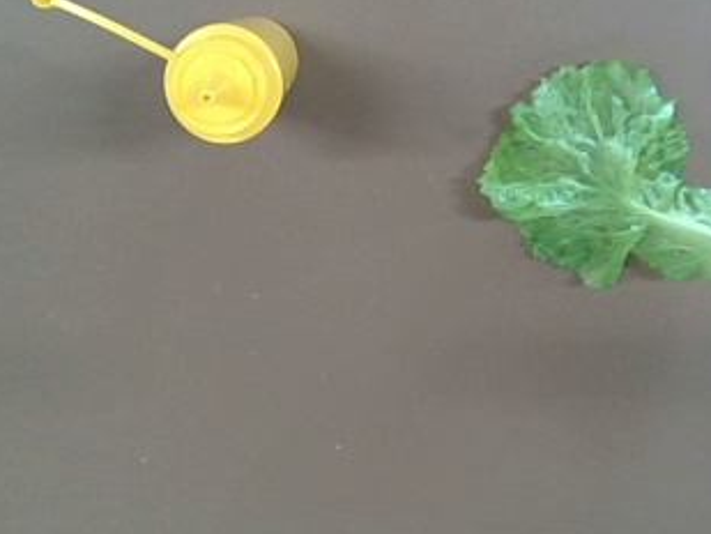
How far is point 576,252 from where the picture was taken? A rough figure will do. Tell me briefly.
Close to 20 inches.

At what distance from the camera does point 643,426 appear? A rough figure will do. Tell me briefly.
Roughly 22 inches.

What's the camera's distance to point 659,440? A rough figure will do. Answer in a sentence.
The camera is 22 inches from point 659,440.

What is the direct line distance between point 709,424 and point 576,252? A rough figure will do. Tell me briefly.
About 6 inches.

